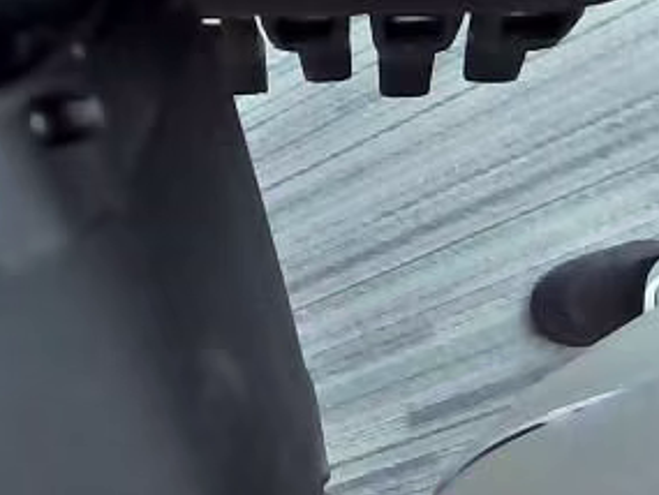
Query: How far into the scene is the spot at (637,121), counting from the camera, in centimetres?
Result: I'd say 56.6 cm.
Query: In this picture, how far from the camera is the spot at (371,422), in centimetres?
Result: Looks like 63.5 cm.
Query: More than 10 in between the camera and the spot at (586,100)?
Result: yep
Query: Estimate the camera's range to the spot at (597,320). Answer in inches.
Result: Maybe 21.6 in.
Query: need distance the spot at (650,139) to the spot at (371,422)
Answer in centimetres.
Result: Around 33.3 cm, point to point.
